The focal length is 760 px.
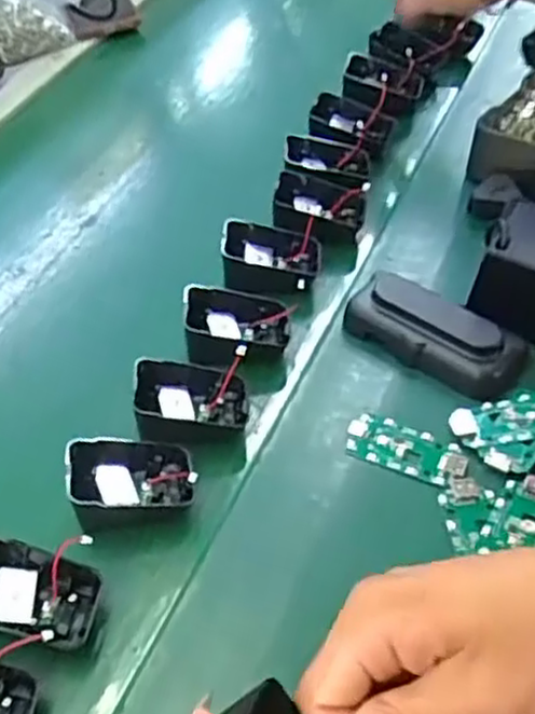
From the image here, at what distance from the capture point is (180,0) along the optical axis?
3.709 ft

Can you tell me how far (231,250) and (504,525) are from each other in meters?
0.247

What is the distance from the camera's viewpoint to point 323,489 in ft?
1.398

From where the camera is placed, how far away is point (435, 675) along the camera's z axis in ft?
0.873

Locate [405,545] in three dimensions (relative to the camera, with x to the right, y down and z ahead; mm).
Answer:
(70, 98, 406)

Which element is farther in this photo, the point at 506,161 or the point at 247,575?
the point at 506,161

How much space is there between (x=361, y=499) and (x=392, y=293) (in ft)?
0.459

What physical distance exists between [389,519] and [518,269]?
170mm

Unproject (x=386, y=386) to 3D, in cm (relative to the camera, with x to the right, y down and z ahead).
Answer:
(7.1, 1.9, 47.9)

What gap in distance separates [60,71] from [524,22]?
480 mm

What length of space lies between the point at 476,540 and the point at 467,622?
0.473ft

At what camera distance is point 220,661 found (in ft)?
1.181

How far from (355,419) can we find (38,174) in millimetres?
568

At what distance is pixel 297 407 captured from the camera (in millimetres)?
462

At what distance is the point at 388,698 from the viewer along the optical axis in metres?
0.266

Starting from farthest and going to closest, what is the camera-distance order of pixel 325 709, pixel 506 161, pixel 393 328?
pixel 506 161 → pixel 393 328 → pixel 325 709

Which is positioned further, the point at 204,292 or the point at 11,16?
the point at 11,16

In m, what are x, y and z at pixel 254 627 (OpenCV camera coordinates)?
(-0.007, 0.133, 0.374)

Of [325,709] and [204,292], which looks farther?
[204,292]

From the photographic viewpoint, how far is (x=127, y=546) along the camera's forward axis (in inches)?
16.12

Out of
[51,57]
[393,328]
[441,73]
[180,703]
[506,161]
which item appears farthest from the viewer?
[51,57]

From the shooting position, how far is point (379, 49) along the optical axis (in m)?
0.726

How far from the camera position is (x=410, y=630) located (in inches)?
10.49
